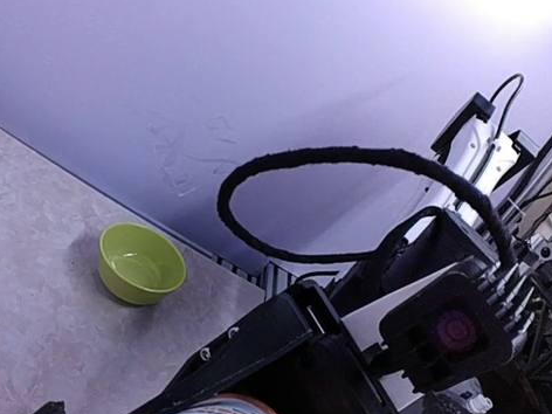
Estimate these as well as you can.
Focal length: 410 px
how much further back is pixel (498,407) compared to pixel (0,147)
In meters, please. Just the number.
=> 1.987
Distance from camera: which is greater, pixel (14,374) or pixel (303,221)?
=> pixel (303,221)
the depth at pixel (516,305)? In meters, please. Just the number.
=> 0.109
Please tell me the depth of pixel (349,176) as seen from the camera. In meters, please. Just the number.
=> 0.665
